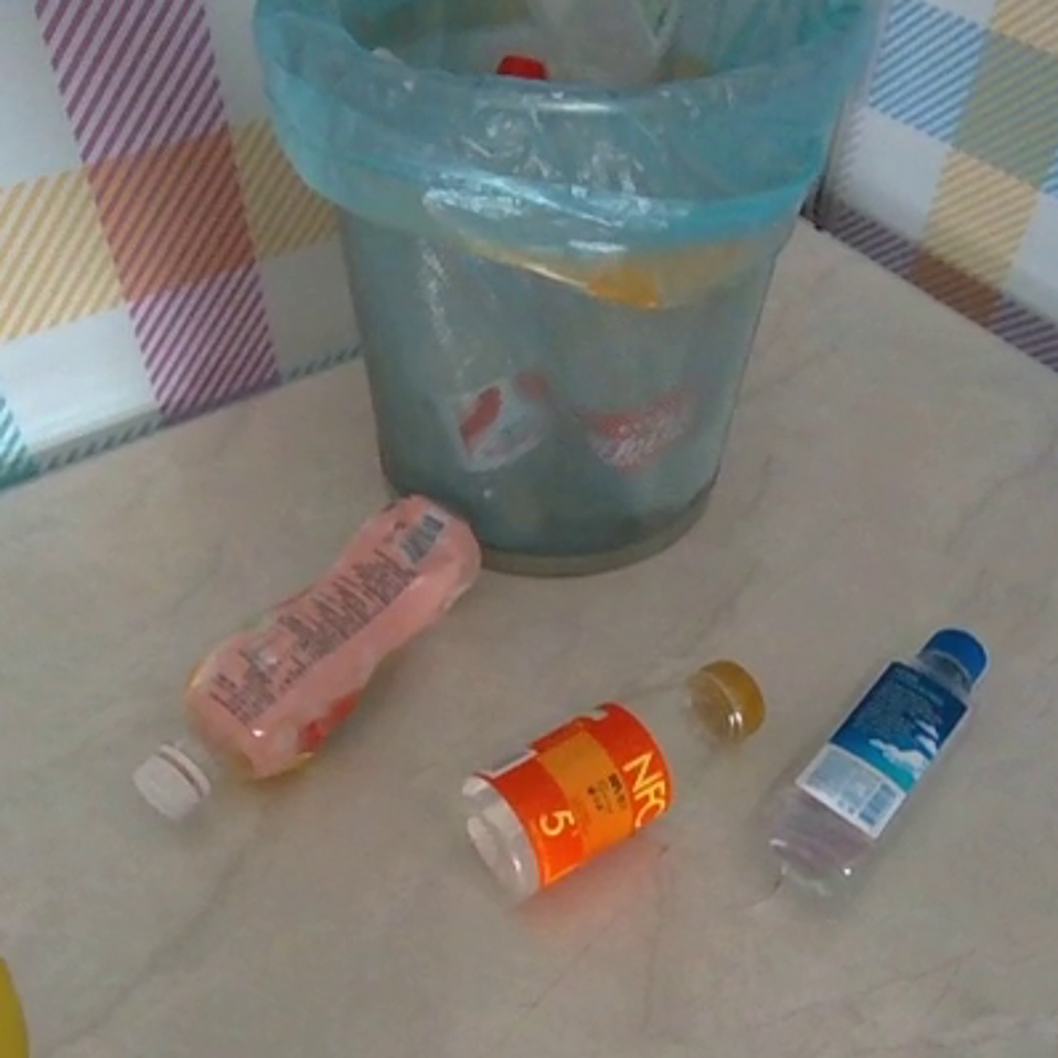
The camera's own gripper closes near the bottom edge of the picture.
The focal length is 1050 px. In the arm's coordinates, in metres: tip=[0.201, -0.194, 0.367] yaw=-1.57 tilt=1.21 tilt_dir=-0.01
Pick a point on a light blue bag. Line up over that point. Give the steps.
Light blue bag: pixel (578, 134)
Going straight down, the gripper lands: below the picture
Error right in the picture ~ 0.018 m
Error up in the picture ~ 0.344 m
Picture right, in the arm's axes = (cos(yaw), sin(yaw)) = (cos(-1.57), sin(-1.57)) = (0.001, -1.000)
Picture up, in the arm's axes = (-sin(yaw), cos(yaw)) = (1.000, 0.001)
Move = error right * picture right + error up * picture up = 0.018 * (0.001, -1.000) + 0.344 * (1.000, 0.001) = (0.344, -0.018) m
Goal = tip + move = (0.201, -0.194) + (0.344, -0.018) = (0.545, -0.212) m
Distance to move = sqrt(0.344**2 + (-0.018)**2) = 0.344 m
Lined up already (within 0.02 m)? 0.344 >= 0.02, so no
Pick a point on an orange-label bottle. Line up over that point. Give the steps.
Orange-label bottle: pixel (575, 806)
Going straight down, the gripper lands: below the picture
Error right in the picture ~ 0.027 m
Error up in the picture ~ 0.207 m
Picture right, in the arm's axes = (cos(yaw), sin(yaw)) = (cos(-1.57), sin(-1.57)) = (0.001, -1.000)
Picture up, in the arm's axes = (-sin(yaw), cos(yaw)) = (1.000, 0.001)
Move = error right * picture right + error up * picture up = 0.027 * (0.001, -1.000) + 0.207 * (1.000, 0.001) = (0.207, -0.027) m
Goal = tip + move = (0.201, -0.194) + (0.207, -0.027) = (0.408, -0.221) m
Distance to move = sqrt(0.207**2 + (-0.027)**2) = 0.209 m
Lined up already (within 0.02 m)? 0.209 >= 0.02, so no
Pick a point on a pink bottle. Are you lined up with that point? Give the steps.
Pink bottle: pixel (333, 641)
Going straight down, the gripper lands: below the picture
Error right in the picture ~ -0.086 m
Error up in the picture ~ 0.295 m
Picture right, in the arm's axes = (cos(yaw), sin(yaw)) = (cos(-1.57), sin(-1.57)) = (0.001, -1.000)
Picture up, in the arm's axes = (-sin(yaw), cos(yaw)) = (1.000, 0.001)
Move = error right * picture right + error up * picture up = -0.086 * (0.001, -1.000) + 0.295 * (1.000, 0.001) = (0.295, 0.086) m
Goal = tip + move = (0.201, -0.194) + (0.295, 0.086) = (0.496, -0.108) m
Distance to move = sqrt(0.295**2 + 0.086**2) = 0.307 m
Lined up (within 0.02 m)? 0.307 >= 0.02, so no
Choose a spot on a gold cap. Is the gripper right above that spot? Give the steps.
Gold cap: pixel (724, 700)
Going straight down, the gripper lands: below the picture
Error right in the picture ~ 0.102 m
Error up in the picture ~ 0.278 m
Picture right, in the arm's axes = (cos(yaw), sin(yaw)) = (cos(-1.57), sin(-1.57)) = (0.001, -1.000)
Picture up, in the arm's axes = (-sin(yaw), cos(yaw)) = (1.000, 0.001)
Move = error right * picture right + error up * picture up = 0.102 * (0.001, -1.000) + 0.278 * (1.000, 0.001) = (0.278, -0.102) m
Goal = tip + move = (0.201, -0.194) + (0.278, -0.102) = (0.479, -0.296) m
Distance to move = sqrt(0.278**2 + (-0.102)**2) = 0.296 m
Lined up (within 0.02 m)? 0.296 >= 0.02, so no
